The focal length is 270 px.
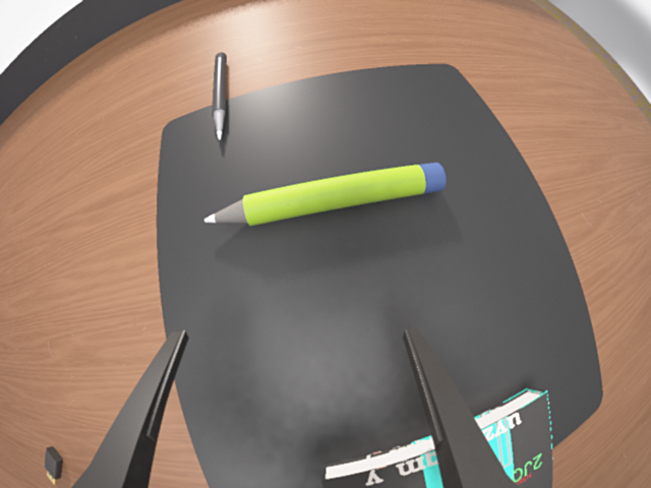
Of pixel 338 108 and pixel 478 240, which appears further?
pixel 338 108

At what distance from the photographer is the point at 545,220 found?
5.70 inches

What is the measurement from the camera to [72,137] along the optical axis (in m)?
0.199

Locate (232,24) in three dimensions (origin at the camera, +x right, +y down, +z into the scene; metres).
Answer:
(-0.111, -0.261, 0.240)

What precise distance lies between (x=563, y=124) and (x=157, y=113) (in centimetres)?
38.0

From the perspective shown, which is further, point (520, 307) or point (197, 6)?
point (197, 6)

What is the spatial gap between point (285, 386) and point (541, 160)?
0.782 feet

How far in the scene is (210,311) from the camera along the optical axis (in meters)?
0.135

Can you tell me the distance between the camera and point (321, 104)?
0.180 m

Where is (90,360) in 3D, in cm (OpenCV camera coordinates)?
(-16.0, 7.9, 12.6)

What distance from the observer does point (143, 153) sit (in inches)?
6.98

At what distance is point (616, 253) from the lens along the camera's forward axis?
0.134 metres

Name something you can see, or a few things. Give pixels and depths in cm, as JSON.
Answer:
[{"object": "marker", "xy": [333, 194], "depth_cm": 13.7}]

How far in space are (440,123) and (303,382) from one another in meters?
0.187

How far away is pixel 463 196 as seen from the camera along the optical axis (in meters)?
0.152

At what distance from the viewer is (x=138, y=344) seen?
13.1 centimetres

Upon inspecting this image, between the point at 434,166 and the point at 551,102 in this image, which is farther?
the point at 551,102

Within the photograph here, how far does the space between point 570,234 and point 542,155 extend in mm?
68
